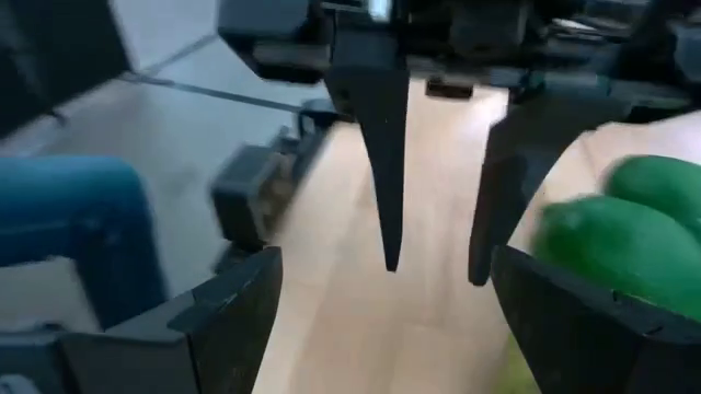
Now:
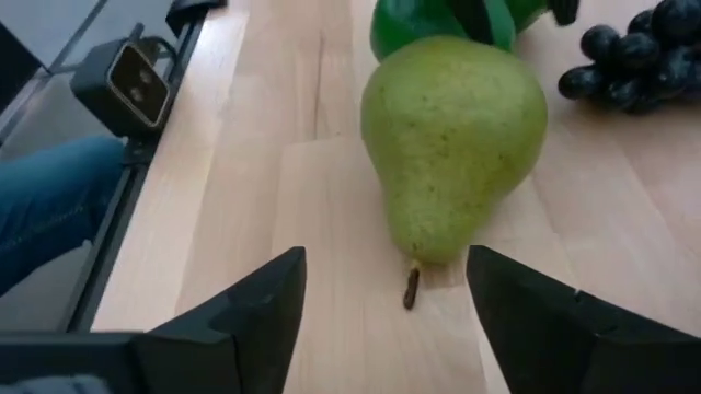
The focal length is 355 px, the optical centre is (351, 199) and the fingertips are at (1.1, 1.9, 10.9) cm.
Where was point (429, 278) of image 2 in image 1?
out of view
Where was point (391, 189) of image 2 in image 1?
out of view
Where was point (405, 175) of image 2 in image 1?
out of view
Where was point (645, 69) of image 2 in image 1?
out of view
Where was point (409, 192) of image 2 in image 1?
out of view
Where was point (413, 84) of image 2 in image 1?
out of view
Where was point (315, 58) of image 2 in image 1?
[447, 225]
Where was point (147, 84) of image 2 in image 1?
[278, 197]
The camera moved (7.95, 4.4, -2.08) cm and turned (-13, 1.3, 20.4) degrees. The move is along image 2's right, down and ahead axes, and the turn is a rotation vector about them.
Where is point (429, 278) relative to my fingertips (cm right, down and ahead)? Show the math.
In image 1: out of view, so can't triangulate
Estimated depth ≈ 16.2 cm
Right of the camera = (x − centre x) × depth ÷ focal length = (429 − 351) × 16.2 ÷ 355 = 3.6 cm
Down from the camera = (y − centre y) × depth ÷ focal length = (278 − 199) × 16.2 ÷ 355 = 3.6 cm
From the fingertips = (right, down, depth) − fingertips = (3.6, 3.6, 16.2) − (1.1, 1.9, 10.9) = (2.5, 1.7, 5.3) cm
Would the fingertips close on that exact spot? no
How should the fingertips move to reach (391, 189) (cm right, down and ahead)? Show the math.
In image 1: out of view, so can't triangulate
Estimated depth ≈ 14.8 cm
Right of the camera = (x − centre x) × depth ÷ focal length = (391 − 351) × 14.8 ÷ 355 = 1.7 cm
Down from the camera = (y − centre y) × depth ÷ focal length = (189 − 199) × 14.8 ÷ 355 = -0.4 cm
From the fingertips = (right, down, depth) − fingertips = (1.7, -0.4, 14.8) − (1.1, 1.9, 10.9) = (0.6, -2.3, 3.9) cm
Would the fingertips close on that exact spot? no
